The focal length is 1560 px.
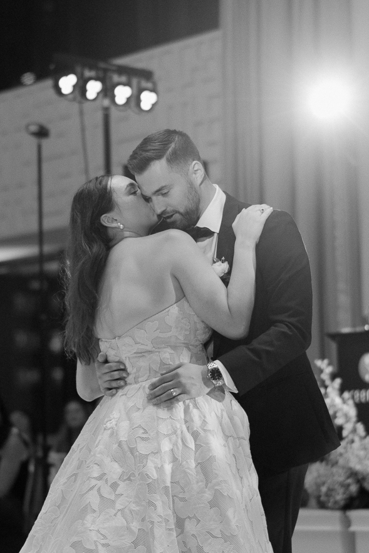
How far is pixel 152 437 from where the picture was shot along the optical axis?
11.1 ft

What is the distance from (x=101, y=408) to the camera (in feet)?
11.4

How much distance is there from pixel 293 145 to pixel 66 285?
5376 mm

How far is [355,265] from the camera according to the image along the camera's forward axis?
335 inches

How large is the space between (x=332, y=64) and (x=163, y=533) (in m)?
5.69

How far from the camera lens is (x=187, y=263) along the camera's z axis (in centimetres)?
340

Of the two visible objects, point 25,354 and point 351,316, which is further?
point 25,354

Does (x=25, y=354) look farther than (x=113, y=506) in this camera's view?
Yes

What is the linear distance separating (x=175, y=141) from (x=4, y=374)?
9270mm

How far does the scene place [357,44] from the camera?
28.2 feet

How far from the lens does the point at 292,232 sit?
3.67 metres

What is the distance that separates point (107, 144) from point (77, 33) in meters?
3.17

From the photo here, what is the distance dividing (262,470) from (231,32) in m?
5.83

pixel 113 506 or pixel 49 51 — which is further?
pixel 49 51

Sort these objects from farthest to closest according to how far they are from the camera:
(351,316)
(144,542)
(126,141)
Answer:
1. (126,141)
2. (351,316)
3. (144,542)

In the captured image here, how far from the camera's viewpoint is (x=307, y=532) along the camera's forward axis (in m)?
5.89

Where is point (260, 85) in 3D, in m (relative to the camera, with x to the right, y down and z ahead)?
(0.44, -1.10, 9.03)

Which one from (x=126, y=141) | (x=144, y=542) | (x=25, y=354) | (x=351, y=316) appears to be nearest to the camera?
(x=144, y=542)

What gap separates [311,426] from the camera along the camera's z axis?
3721 mm

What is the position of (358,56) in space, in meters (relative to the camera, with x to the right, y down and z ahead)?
(0.94, -1.20, 8.56)

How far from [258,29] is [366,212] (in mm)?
1372

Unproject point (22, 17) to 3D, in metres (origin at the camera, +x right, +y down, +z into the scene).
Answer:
(-1.26, -2.02, 12.18)

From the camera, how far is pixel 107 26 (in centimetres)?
1136
